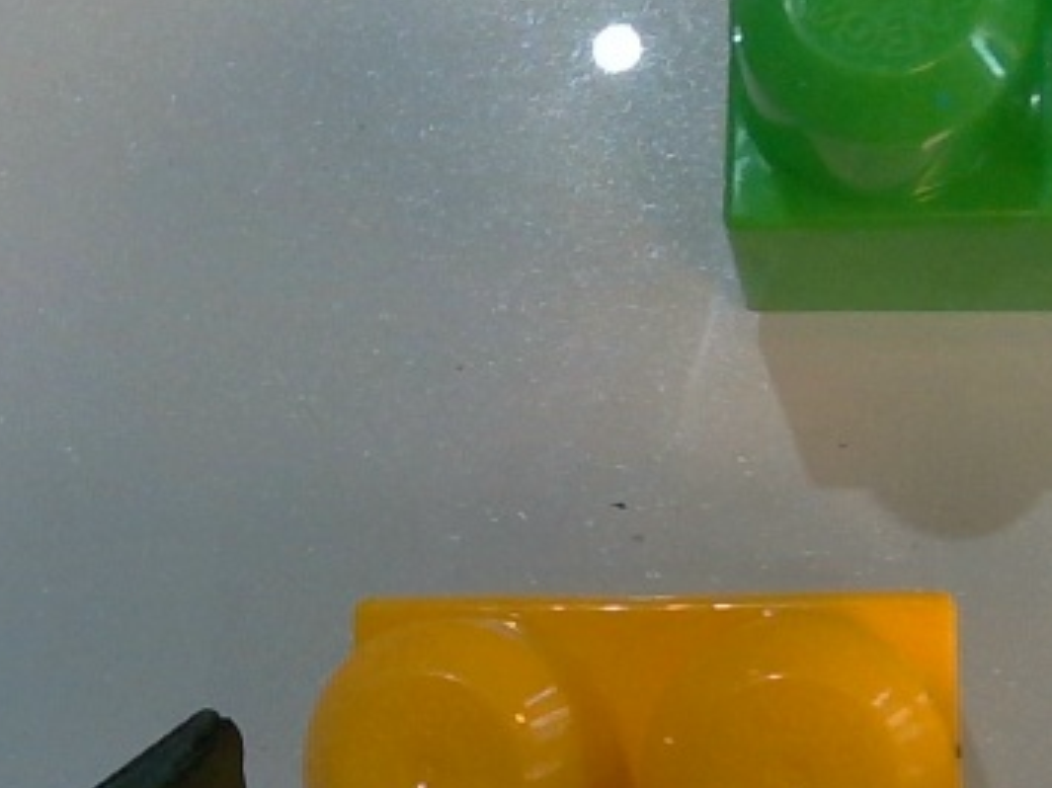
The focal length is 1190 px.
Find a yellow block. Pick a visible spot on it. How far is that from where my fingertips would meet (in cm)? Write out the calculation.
Where the fingertips would meet: at (717, 764), depth: about 10.2 cm
Yellow block: at (745, 756), depth: about 10.0 cm
Forward = object depth - fingertip depth = 10.0 - 10.2 = -0.2 cm
Right of the fingertips: about 0.2 cm
Down from the fingertips: about -0.1 cm
Total distance = sqrt(forward^2 + right^2 + down^2) = sqrt((-0.2)^2 + 0.2^2 + (-0.1)^2) = 0.3 cm
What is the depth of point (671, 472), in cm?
16.3
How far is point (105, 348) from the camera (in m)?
0.180
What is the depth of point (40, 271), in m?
0.183
